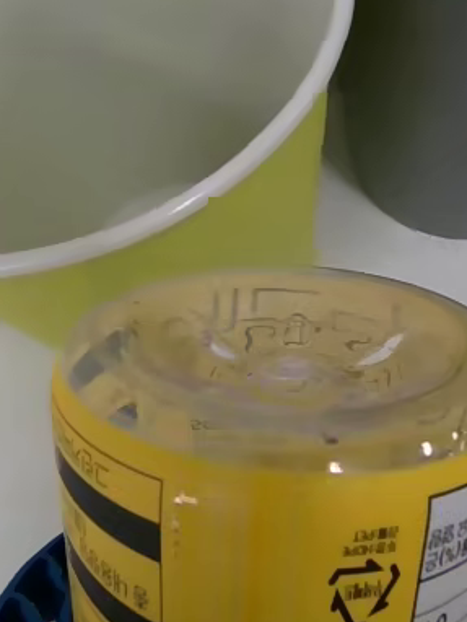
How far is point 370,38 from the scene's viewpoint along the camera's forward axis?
282 mm

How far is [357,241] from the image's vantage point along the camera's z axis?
416 millimetres

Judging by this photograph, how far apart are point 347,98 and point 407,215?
86mm

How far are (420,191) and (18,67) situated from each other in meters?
0.228

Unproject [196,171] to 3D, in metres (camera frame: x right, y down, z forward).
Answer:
(-0.024, -0.093, 0.428)

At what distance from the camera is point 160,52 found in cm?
34.6

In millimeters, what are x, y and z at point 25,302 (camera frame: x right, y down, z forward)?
(-63, -3, 199)

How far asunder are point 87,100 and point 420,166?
0.192m

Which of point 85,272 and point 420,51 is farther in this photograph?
point 420,51

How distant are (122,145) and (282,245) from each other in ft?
0.634

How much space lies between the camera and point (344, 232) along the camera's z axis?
1.379 ft

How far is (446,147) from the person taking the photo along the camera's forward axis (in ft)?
1.024

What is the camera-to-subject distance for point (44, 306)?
8.00 inches

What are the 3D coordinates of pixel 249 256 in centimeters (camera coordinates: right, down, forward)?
(0.6, -2.0, 23.1)

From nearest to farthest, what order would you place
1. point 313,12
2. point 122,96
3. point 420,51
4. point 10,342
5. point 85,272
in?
point 85,272 → point 313,12 → point 420,51 → point 122,96 → point 10,342

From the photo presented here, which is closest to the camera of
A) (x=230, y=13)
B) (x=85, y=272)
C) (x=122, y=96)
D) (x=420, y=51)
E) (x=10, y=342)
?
(x=85, y=272)

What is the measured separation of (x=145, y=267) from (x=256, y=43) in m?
0.164

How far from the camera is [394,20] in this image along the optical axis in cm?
25.5

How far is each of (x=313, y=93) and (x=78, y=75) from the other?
216 millimetres

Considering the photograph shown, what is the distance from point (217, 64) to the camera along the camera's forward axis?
337 millimetres

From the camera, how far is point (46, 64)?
1.118ft

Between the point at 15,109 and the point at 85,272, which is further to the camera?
the point at 15,109
